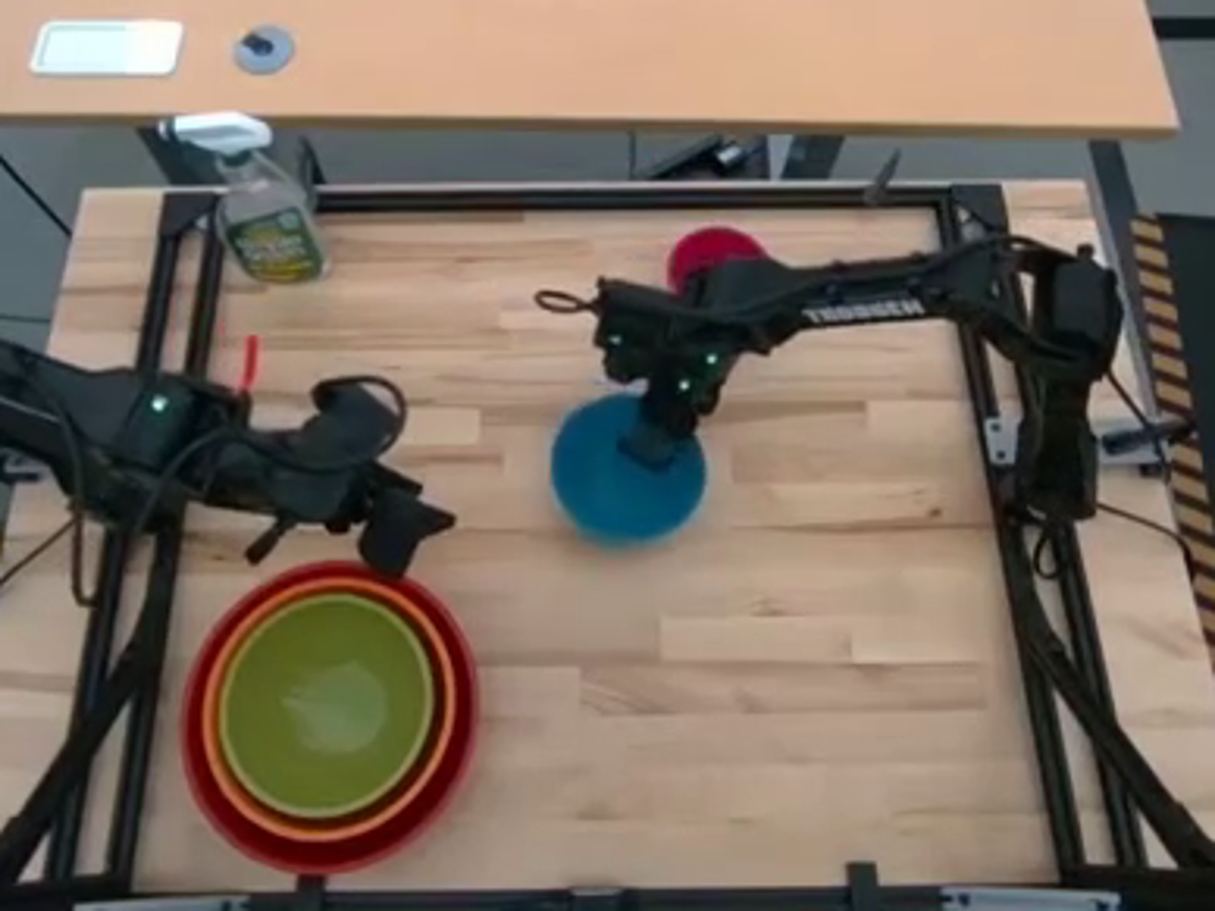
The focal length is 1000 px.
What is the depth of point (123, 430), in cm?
66.8
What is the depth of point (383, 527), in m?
0.733
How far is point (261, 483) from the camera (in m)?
0.651
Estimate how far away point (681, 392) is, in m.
0.931
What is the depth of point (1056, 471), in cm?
89.5
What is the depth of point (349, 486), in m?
0.768
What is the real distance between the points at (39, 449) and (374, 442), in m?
0.311
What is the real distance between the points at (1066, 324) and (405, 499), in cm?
48.8
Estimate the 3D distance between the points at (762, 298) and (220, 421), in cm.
41.5
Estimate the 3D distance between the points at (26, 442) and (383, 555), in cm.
34.7
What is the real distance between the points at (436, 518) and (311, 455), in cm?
17.0
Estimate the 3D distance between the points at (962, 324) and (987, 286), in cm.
3.3
